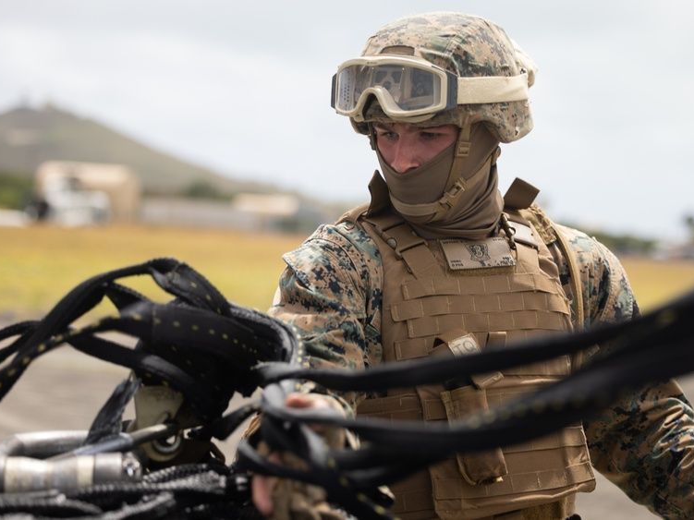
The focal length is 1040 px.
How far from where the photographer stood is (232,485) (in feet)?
7.24

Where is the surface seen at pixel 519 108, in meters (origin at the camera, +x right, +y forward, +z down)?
(0.60, 3.62, -0.53)

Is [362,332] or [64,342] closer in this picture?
[64,342]

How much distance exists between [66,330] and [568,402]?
1212 mm

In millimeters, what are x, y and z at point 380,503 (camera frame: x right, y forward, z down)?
(70, 2196, 513)

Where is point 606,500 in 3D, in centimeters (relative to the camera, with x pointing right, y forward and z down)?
(242, 963, 224)

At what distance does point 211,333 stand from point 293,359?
0.21m

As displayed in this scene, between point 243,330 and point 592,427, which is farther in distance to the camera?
point 592,427

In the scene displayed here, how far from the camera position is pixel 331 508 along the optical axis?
6.93 feet

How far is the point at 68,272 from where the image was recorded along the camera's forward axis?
3068 cm

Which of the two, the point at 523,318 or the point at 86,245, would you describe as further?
the point at 86,245

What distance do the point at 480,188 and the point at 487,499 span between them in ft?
3.49

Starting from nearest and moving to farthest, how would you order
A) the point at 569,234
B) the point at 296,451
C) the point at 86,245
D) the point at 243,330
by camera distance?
the point at 296,451 < the point at 243,330 < the point at 569,234 < the point at 86,245

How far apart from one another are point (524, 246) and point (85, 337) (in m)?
1.66

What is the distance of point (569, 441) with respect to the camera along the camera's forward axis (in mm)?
3243

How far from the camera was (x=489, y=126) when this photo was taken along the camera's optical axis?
3.57 metres

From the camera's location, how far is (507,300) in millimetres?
3329

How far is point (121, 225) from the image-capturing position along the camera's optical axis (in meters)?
51.6

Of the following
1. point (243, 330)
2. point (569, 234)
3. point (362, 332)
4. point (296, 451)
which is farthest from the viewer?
point (569, 234)

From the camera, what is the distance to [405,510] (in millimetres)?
3091

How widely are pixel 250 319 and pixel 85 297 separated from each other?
1.22 feet

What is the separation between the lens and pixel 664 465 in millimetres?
3379

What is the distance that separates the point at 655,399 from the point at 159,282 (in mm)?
1837
